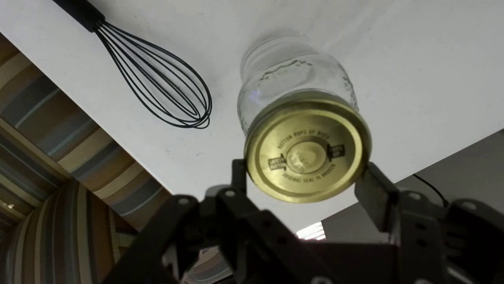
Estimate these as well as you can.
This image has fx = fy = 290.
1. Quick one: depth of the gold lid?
14.9 cm, roughly.
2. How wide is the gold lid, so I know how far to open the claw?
Close to 6.4 cm.
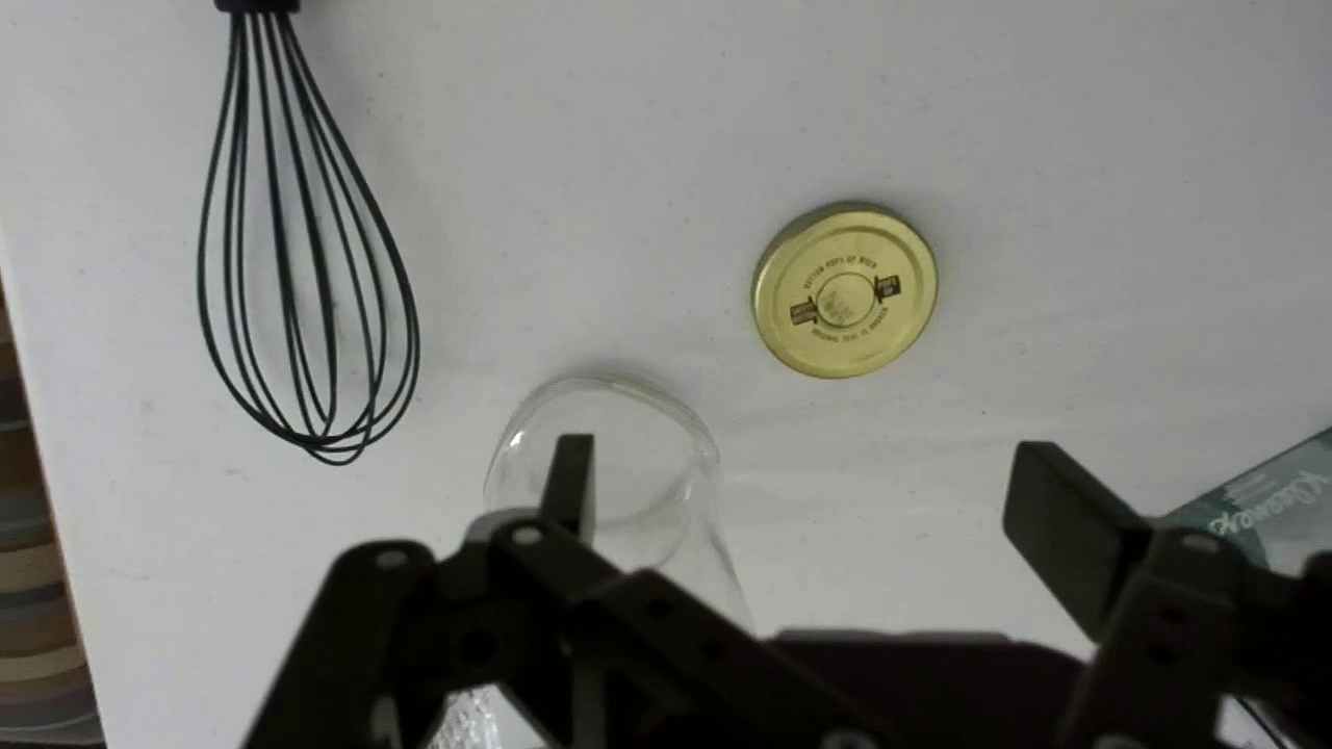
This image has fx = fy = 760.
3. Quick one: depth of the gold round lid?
27.5 cm, roughly.
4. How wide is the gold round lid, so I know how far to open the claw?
Close to 6.6 cm.
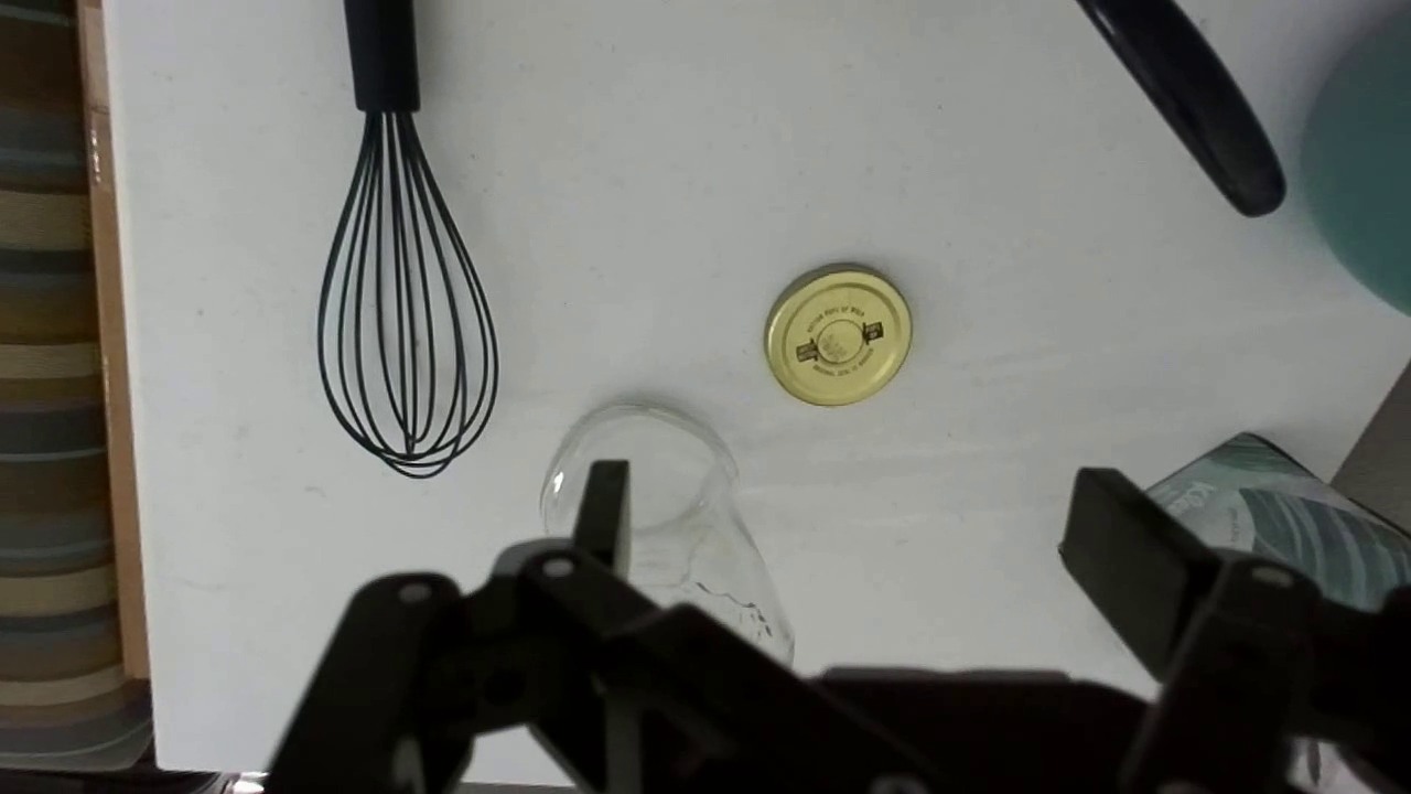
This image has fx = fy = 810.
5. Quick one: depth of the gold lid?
36.0 cm, roughly.
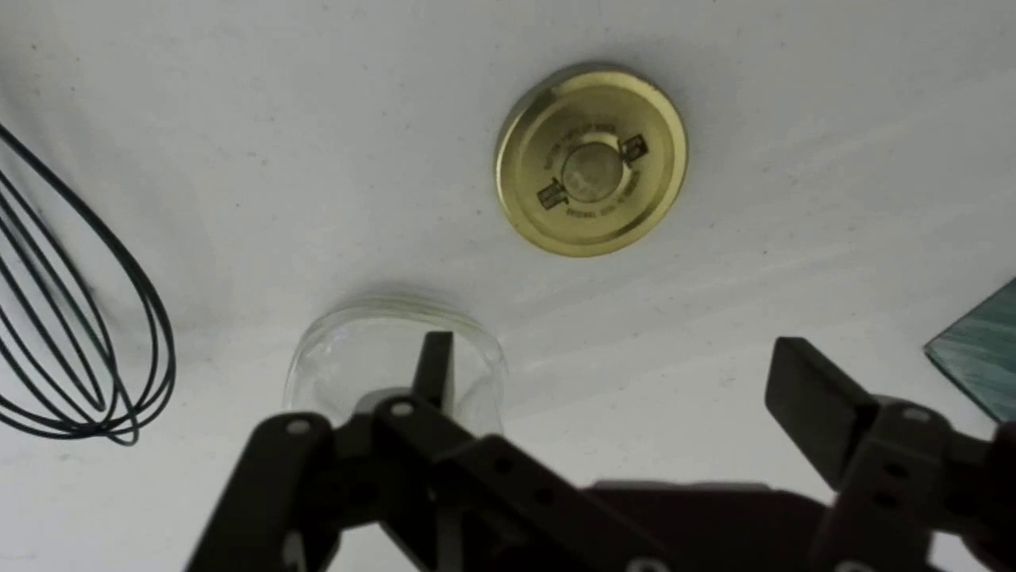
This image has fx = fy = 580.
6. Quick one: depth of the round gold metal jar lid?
19.5 cm, roughly.
